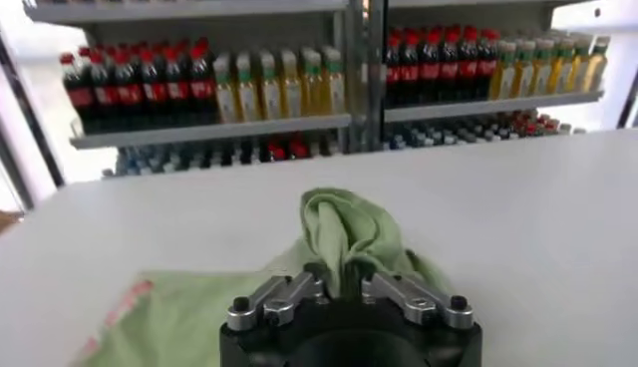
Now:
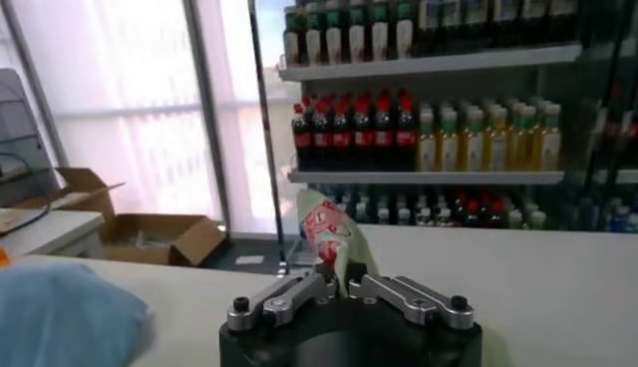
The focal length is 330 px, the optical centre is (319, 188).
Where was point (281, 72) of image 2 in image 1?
[29, 10]
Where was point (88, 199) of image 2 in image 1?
out of view
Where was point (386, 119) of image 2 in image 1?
[176, 69]
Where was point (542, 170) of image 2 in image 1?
[333, 113]
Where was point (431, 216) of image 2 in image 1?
hidden
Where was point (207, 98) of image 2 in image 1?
out of view
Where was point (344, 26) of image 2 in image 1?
out of view
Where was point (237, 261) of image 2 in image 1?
hidden
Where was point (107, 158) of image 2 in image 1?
out of view
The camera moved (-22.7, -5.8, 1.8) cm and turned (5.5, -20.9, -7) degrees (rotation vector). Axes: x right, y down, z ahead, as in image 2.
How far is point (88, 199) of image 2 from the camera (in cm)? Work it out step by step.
In image 1: out of view, so can't triangulate
Depth by eye ≈ 205.6 cm
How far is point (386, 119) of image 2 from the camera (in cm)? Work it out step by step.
In image 1: (176, 69)
Lens distortion: small
Without the rotation = (176, 69) rotated by (-5.5, 20.9, 7) degrees = (318, 103)
Disparity in x = 318 - 386 = -68 px
Pixels from centre = 318 - 319 = -1 px
Depth = (focal length × move right - pixels from centre × move ahead) / disparity = (330 × (-22.7) - (-1) × 1.8) / (-68) = (-7491 - (-1.8)) / (-68) = -7489.2 / (-68) = 110.1 cm
